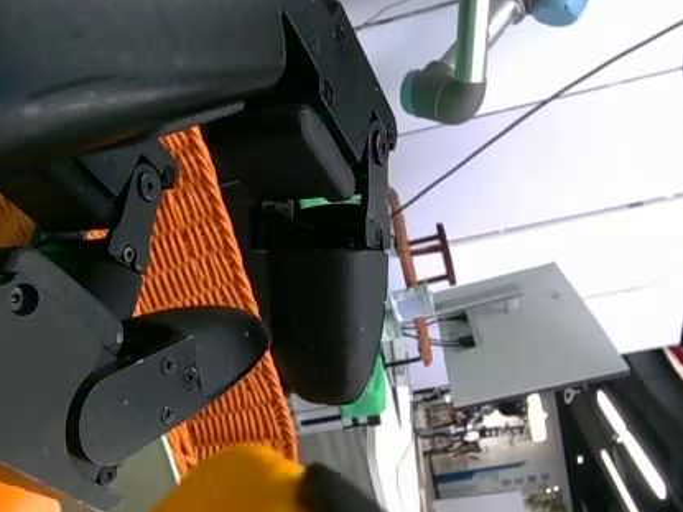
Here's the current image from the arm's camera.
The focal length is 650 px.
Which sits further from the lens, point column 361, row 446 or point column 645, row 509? Point column 645, row 509.
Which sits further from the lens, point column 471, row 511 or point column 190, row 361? Point column 471, row 511.
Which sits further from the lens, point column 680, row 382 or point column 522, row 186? Point column 680, row 382.
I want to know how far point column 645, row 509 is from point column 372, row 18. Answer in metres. ~5.01 meters.
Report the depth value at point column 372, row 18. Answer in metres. ~1.87 meters.
